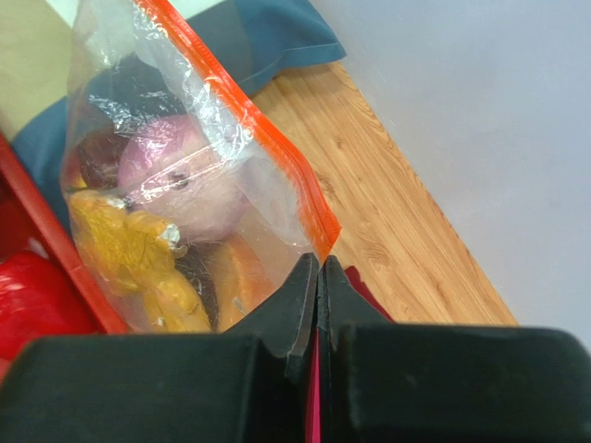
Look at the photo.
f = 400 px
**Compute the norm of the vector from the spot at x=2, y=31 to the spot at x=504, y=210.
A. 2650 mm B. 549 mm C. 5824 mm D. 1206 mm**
B. 549 mm

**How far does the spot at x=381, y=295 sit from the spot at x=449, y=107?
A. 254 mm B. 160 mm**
A. 254 mm

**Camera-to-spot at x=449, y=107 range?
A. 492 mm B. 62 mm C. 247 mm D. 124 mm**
A. 492 mm

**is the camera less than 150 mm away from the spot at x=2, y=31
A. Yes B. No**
B. No

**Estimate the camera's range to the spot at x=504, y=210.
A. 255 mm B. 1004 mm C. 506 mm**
C. 506 mm

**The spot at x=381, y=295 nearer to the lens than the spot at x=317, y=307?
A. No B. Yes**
A. No

